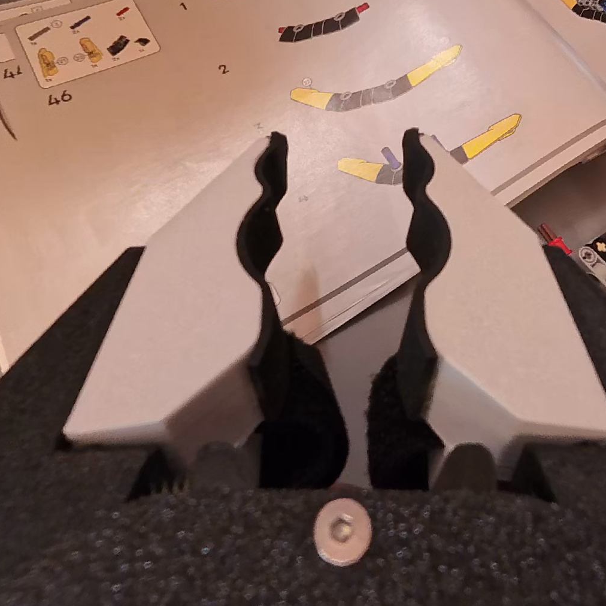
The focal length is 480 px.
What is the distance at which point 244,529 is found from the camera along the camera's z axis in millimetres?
57

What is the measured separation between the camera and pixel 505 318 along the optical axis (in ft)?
0.259

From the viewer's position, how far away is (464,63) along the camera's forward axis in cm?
18.9

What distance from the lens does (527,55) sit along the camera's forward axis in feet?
0.611

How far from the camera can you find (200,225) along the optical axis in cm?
10.1

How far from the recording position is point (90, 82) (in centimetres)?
21.0

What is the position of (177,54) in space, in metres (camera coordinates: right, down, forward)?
(-0.060, -0.118, 0.215)

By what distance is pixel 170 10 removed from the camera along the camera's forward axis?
0.725 feet

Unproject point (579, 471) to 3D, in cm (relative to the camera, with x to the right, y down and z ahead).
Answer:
(3.4, 2.0, 6.2)

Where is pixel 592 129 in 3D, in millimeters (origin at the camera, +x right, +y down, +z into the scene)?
(119, -70, 176)

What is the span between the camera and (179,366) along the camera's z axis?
3.04 inches

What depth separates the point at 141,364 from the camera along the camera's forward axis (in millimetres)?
78
